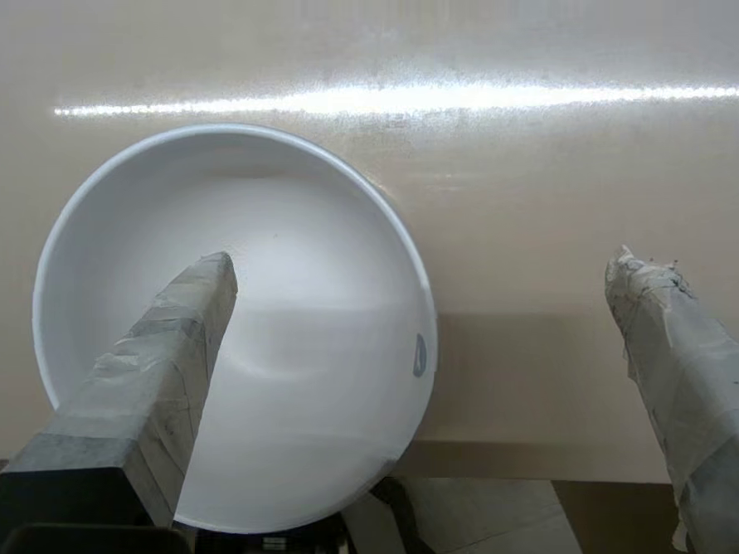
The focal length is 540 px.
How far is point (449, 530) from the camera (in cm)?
121.3
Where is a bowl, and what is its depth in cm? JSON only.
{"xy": [235, 189], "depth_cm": 17.2}
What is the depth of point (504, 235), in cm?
19.4
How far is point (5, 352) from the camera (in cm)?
21.3
